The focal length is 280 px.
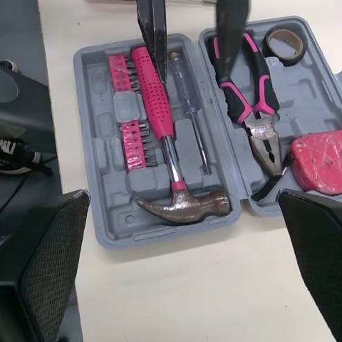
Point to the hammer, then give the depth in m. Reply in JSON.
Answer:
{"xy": [164, 134], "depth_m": 0.248}

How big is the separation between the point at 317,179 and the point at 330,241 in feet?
0.602

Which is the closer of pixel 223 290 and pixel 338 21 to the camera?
pixel 223 290

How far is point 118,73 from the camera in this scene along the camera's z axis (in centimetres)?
27.0

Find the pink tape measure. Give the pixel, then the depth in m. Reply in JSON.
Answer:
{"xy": [326, 162], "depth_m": 0.240}

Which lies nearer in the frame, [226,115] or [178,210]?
[178,210]

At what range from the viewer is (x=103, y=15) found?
1.033 ft

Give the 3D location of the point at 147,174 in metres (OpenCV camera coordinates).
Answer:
(-0.020, 0.003, 0.237)

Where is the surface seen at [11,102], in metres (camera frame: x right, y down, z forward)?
(-0.208, -0.090, 0.355)

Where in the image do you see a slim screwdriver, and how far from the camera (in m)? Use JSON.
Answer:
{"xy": [189, 115], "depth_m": 0.261}

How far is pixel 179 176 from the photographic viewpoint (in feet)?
0.782

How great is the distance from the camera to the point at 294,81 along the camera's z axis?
11.00 inches

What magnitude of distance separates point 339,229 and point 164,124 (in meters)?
0.197

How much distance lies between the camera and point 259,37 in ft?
0.954

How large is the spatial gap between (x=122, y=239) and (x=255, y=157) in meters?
0.137

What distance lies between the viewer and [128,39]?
30.3 centimetres

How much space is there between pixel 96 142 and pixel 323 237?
0.685ft

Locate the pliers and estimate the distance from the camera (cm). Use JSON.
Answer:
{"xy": [252, 109], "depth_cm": 25.7}

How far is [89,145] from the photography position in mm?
244

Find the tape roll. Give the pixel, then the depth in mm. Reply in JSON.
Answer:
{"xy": [285, 44], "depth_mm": 294}

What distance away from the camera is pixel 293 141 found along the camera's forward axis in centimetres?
25.2
